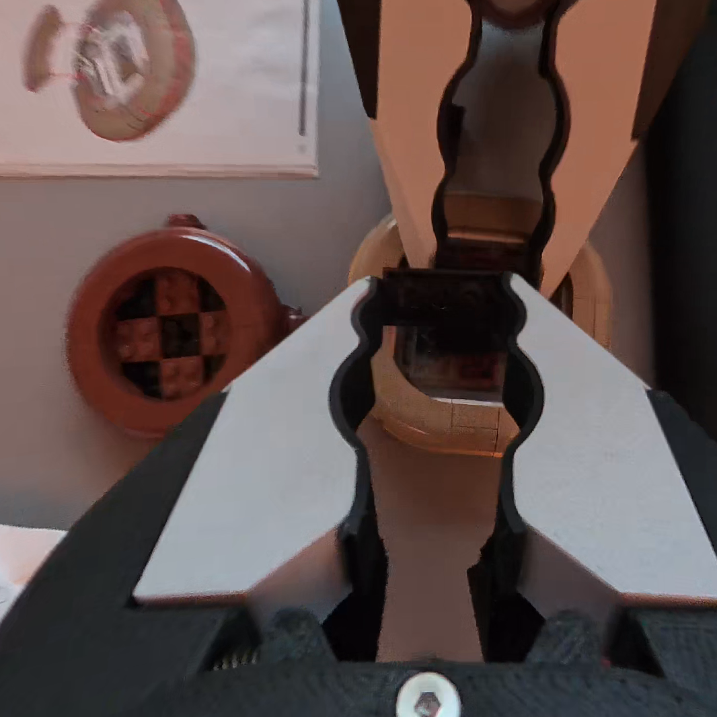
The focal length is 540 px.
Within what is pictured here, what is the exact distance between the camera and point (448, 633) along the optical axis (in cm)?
20.2

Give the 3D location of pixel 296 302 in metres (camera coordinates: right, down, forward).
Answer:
(-0.022, -0.023, 0.224)

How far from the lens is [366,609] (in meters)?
0.21

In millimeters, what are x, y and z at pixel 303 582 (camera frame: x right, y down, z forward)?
(-6, 28, 71)

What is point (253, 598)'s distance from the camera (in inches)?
2.68

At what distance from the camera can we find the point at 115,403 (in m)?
0.21

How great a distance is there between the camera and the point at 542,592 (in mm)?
70

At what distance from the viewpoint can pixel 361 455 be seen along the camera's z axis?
0.08 metres

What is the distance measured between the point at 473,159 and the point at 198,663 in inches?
8.15

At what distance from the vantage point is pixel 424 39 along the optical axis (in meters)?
0.14

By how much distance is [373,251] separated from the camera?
0.19 m

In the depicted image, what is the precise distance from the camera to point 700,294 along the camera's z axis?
7.25 inches

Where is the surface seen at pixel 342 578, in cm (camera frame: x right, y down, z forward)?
(-0.1, 2.9, 7.6)
